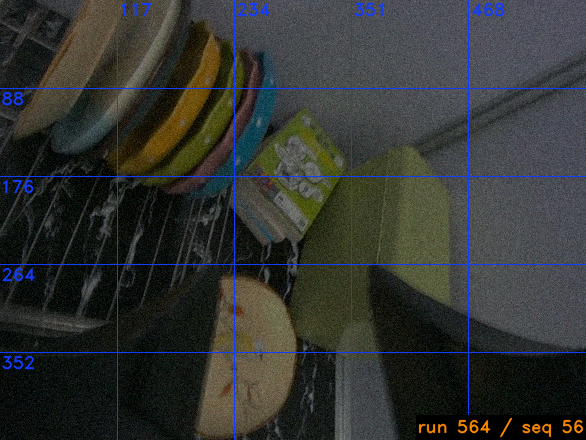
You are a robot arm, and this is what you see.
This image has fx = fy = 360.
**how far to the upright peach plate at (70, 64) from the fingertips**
Approximately 276 mm.

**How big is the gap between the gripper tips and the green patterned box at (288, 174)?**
About 405 mm.

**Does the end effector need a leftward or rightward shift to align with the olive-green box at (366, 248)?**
Right.

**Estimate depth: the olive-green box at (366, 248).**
486 mm or so.

